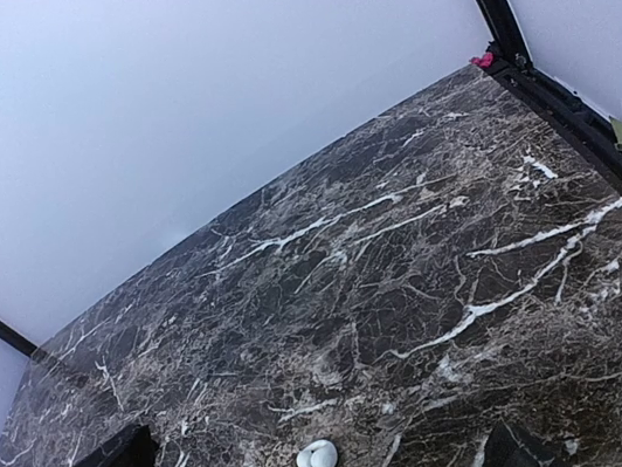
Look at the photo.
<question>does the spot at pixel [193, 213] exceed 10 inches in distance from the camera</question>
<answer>Yes</answer>
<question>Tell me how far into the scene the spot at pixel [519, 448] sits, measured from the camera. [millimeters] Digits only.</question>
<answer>75</answer>
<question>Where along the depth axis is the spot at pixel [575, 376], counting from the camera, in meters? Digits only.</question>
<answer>0.165</answer>
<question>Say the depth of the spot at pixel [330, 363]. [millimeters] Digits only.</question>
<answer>274</answer>
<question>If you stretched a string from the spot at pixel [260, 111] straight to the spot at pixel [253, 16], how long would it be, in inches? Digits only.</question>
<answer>5.0</answer>
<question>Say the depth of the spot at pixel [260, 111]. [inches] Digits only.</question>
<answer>20.2</answer>
